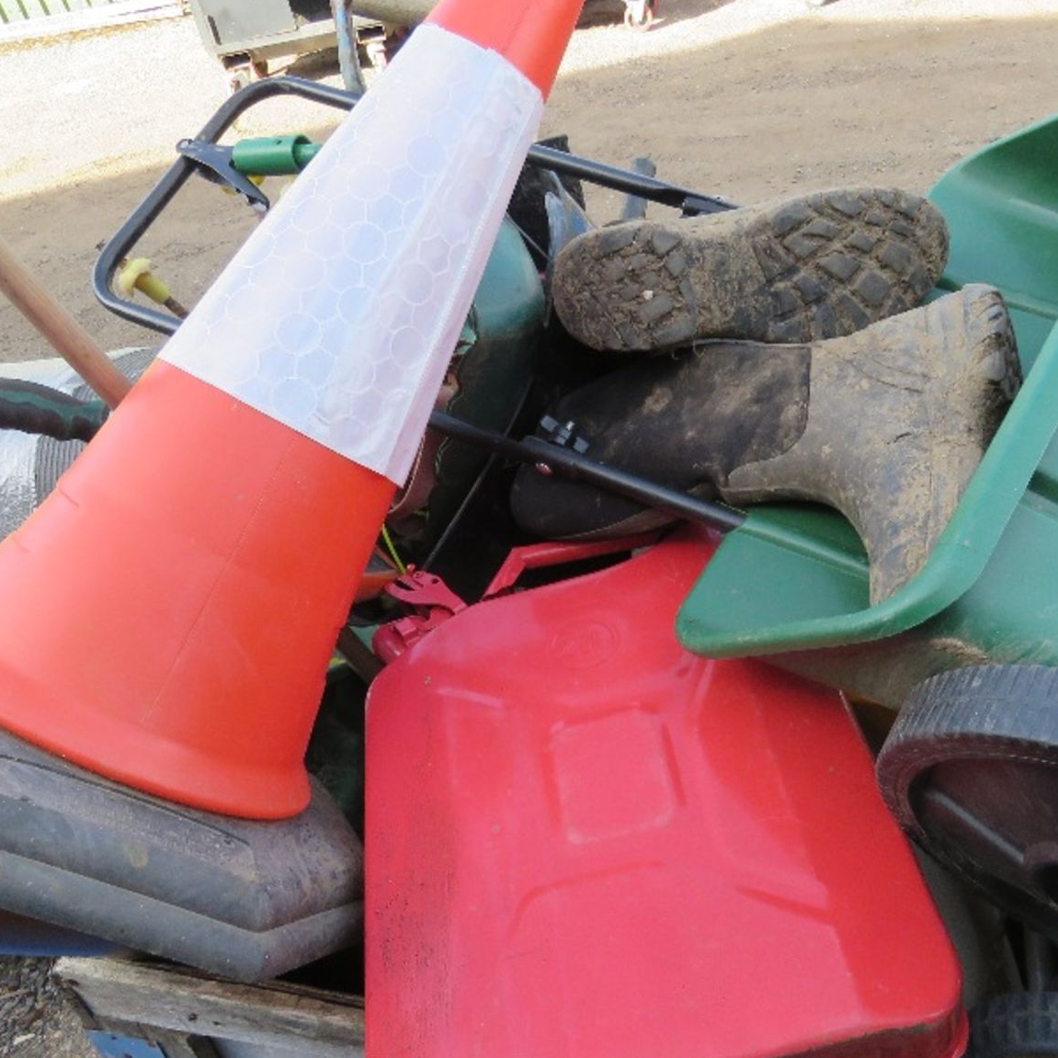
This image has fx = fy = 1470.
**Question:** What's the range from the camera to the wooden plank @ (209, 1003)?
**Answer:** Roughly 922 mm from the viewpoint.

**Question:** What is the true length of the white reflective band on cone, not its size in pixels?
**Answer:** Around 263 mm long.

